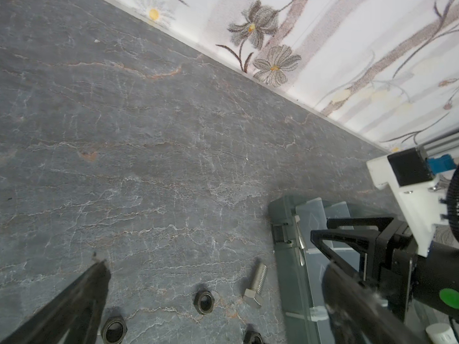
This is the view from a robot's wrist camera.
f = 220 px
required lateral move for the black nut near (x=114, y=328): left
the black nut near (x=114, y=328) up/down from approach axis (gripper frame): 14.8 cm down
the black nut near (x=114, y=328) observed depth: 20.7 cm
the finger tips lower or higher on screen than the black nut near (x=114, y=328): higher
